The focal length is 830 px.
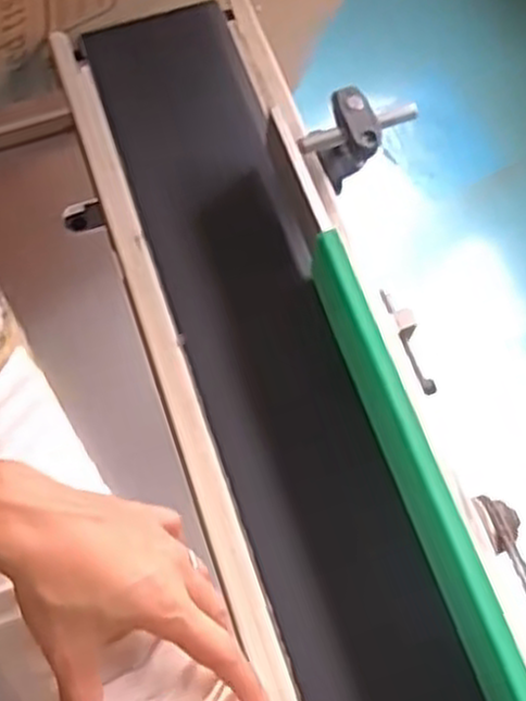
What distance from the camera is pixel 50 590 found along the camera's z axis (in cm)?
36.2

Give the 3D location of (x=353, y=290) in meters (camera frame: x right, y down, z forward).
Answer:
(0.057, -0.038, 0.547)

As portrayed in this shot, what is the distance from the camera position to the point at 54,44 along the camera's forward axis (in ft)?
2.21

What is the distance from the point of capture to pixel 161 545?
40.8 centimetres

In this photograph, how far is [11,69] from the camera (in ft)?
2.21

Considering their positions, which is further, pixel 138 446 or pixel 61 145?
pixel 138 446

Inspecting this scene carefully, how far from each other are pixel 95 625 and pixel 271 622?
161 millimetres

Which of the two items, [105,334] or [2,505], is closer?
[2,505]

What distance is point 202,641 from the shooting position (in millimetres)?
399

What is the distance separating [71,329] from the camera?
2.388 ft

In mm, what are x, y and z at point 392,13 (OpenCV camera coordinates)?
(280, -746, 1933)

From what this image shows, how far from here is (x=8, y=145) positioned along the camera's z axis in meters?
0.61

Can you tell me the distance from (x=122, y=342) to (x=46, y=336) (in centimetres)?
6.8

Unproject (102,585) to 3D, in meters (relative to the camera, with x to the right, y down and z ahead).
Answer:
(-0.074, 0.108, 0.369)

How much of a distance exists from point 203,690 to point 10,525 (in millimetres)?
146

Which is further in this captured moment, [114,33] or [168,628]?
[114,33]

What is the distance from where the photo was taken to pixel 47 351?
732 millimetres

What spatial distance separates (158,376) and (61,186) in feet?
0.64

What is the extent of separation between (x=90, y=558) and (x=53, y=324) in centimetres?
38.7

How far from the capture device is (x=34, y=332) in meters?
0.72

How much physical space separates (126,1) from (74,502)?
0.48 meters

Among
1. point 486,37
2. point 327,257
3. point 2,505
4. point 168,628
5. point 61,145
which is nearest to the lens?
point 2,505

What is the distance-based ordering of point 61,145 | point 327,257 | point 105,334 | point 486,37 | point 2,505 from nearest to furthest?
1. point 2,505
2. point 327,257
3. point 61,145
4. point 105,334
5. point 486,37
